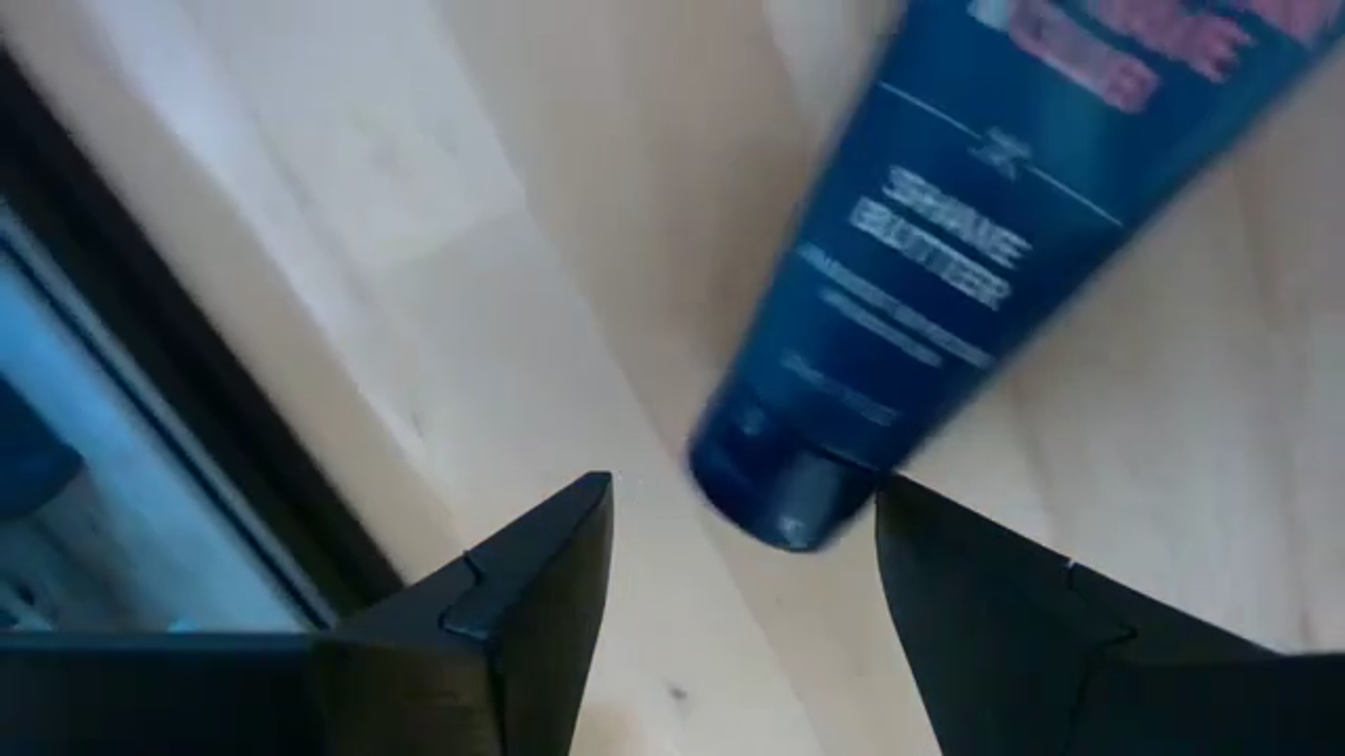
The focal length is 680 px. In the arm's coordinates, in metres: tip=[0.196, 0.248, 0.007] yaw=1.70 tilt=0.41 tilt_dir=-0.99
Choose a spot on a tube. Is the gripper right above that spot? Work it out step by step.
Tube: at (1047, 112)
Spot straight below the gripper: (767, 449)
Gap right in the picture ≈ 0.029 m
Gap up in the picture ≈ 0.062 m
Picture right, in the arm's axes = (cos(yaw), sin(yaw)) = (cos(1.70), sin(1.70)) = (-0.129, 0.992)
Picture up, in the arm's axes = (-sin(yaw), cos(yaw)) = (-0.992, -0.129)
Move = gap right × picture right + gap up × picture up = 0.029 × (-0.129, 0.992) + 0.062 × (-0.992, -0.129) = (-0.065, 0.021) m
Goal = tip + move = (0.196, 0.248) + (-0.065, 0.021) = (0.131, 0.269) m
Length of the move = √((-0.065)² + 0.021²) = 0.068 m
Lined up (within 0.02 m)? 0.068 ≥ 0.02, so no
